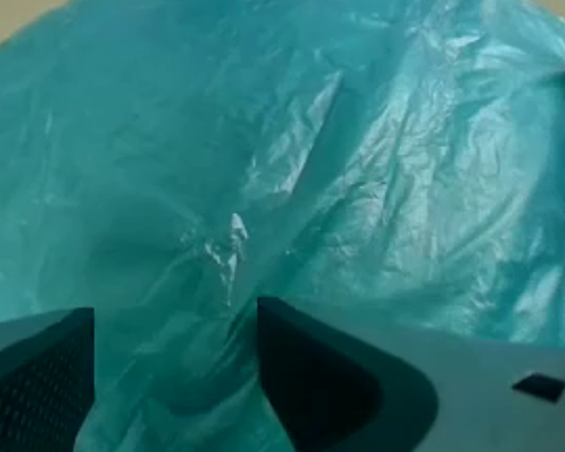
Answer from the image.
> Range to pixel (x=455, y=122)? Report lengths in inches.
7.3 in
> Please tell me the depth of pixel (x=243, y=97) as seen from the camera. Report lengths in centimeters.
16.3 cm
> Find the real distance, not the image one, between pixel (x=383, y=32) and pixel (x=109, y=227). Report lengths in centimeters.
23.5 cm
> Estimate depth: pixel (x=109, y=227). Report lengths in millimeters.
118 mm
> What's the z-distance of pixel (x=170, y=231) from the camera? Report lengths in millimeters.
123 mm
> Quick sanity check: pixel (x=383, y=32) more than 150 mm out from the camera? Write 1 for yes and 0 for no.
1
